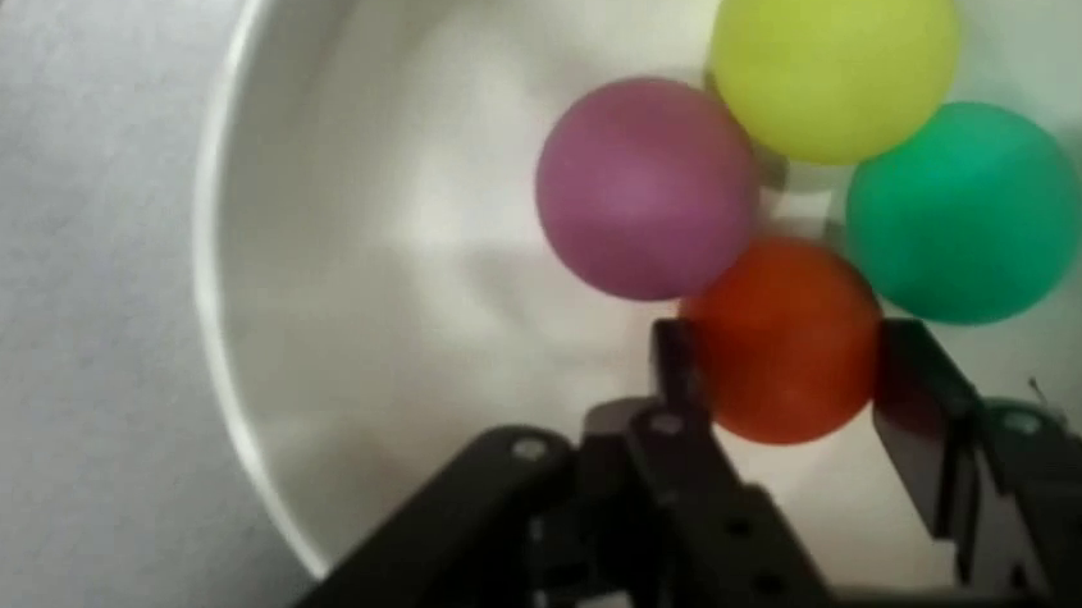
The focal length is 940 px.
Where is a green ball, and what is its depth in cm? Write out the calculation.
Position in the image: (967, 211)
Edges: (874, 287), (1064, 151)
Size in pixels = √((1064 − 874)² + (287 − 151)²) = 234 px
Real size ≈ 4.0 cm
Distance = focal length × real size / size in pixels = 940 × 4.0 / 234 = 16.1 cm
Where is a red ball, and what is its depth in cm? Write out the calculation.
Position in the image: (791, 346)
Edges: (721, 276), (852, 419)
Size in pixels = √((852 − 721)² + (419 − 276)²) = 194 px
Real size ≈ 3.5 cm
Distance = focal length × real size / size in pixels = 940 × 3.5 / 194 = 17.0 cm
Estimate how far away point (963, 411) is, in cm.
13.2
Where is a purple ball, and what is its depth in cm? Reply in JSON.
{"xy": [648, 188], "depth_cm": 15.8}
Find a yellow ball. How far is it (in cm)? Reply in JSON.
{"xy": [836, 40], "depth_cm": 14.7}
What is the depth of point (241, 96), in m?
0.12
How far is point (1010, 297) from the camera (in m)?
0.16
